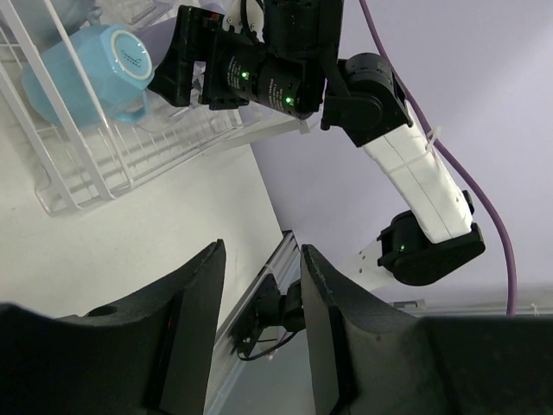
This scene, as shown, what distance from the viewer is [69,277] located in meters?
0.386

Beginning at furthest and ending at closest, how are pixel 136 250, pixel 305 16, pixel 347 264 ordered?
pixel 347 264 > pixel 136 250 > pixel 305 16

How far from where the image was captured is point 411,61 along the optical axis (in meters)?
0.684

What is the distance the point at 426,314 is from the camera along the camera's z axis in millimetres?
863

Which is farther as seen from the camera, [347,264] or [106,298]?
[347,264]

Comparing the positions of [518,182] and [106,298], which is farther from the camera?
[518,182]

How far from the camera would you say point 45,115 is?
1.135 ft

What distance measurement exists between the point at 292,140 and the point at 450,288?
55.2 centimetres

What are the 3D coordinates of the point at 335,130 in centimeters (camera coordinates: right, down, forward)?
(14.2, -18.7, 79.3)

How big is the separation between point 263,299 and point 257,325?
0.053 metres

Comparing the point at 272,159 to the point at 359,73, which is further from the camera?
the point at 272,159

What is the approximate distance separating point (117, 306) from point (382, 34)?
2.485ft

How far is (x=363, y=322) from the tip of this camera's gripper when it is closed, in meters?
0.086

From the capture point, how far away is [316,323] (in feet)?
0.307

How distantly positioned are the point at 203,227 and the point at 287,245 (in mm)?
338

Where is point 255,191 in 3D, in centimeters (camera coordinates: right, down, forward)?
(-4.8, -4.4, 81.7)

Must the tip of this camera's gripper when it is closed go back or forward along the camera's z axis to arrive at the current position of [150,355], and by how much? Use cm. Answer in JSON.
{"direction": "back", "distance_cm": 8.5}

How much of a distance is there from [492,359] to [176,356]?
70 mm

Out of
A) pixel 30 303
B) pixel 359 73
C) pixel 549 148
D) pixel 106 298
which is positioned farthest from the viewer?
pixel 549 148

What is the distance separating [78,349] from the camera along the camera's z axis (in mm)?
47

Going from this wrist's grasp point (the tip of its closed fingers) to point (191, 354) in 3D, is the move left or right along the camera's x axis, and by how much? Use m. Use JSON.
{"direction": "left", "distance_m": 0.017}

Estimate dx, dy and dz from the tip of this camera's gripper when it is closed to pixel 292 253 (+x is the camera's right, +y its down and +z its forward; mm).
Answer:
(53, 103, 783)

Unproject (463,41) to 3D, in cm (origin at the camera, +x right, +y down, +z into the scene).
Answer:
(36.1, -32.3, 64.0)

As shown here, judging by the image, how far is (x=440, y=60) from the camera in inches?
26.26

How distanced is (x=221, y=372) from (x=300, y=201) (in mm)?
468

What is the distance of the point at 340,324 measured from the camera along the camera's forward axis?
67mm

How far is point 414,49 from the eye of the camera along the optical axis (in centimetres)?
67.3
